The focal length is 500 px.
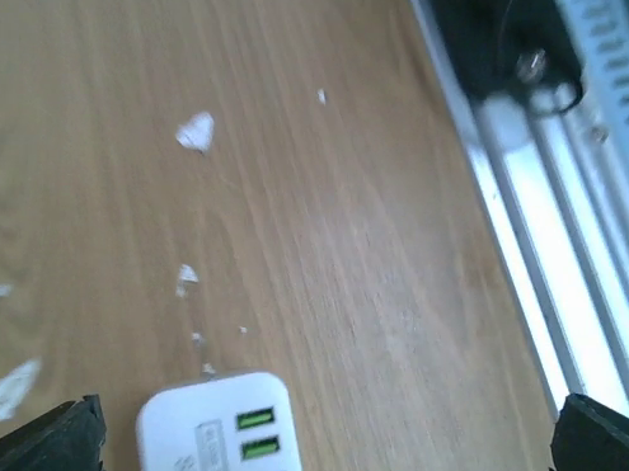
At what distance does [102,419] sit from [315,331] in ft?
0.386

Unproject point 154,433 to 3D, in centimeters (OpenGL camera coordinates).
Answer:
(-5.1, -6.3, -15.6)

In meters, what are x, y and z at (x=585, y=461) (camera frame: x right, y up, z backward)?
(0.046, -0.038, -0.082)

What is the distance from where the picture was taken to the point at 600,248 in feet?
0.813

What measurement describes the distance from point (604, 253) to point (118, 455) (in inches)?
9.40

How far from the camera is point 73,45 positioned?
211 mm

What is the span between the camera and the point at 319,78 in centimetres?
23.4

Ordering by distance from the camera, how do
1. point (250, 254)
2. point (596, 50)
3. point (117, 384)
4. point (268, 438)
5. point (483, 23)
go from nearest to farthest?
point (268, 438), point (117, 384), point (250, 254), point (483, 23), point (596, 50)

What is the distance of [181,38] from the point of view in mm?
223

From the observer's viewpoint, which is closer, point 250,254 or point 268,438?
point 268,438

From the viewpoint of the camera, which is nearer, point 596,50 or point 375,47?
point 375,47

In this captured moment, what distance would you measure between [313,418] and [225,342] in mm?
46

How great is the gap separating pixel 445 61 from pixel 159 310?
0.182 m

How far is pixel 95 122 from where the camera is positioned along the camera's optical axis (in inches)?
8.08

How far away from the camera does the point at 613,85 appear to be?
0.902 ft

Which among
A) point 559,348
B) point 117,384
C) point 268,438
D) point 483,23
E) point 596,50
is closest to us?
point 268,438

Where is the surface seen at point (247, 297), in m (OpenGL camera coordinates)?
(-0.027, -0.025, -0.202)

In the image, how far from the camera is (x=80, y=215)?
0.195 m

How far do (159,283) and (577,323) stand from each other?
192mm

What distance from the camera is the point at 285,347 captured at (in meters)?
0.201

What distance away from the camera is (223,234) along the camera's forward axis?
0.206 m

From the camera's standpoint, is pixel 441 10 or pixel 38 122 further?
pixel 441 10

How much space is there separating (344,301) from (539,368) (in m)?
0.097
